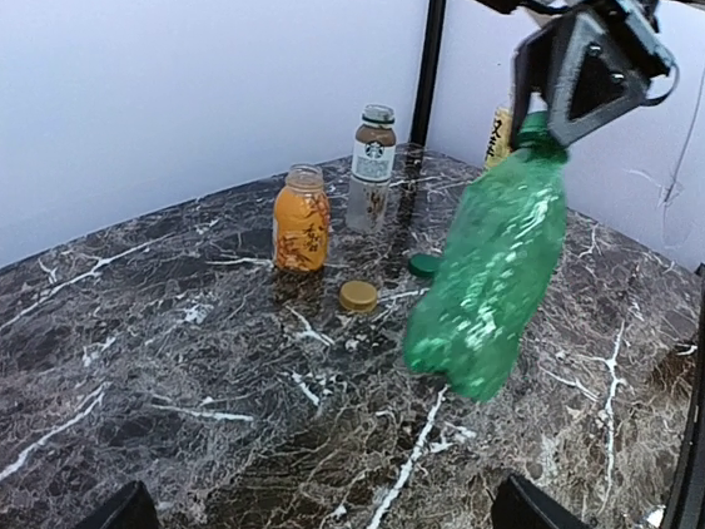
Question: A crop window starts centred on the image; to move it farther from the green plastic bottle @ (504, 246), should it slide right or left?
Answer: left

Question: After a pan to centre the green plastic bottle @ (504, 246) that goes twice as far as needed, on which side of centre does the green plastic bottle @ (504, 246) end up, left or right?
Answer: left

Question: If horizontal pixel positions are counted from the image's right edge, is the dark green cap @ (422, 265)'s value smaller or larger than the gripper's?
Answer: smaller

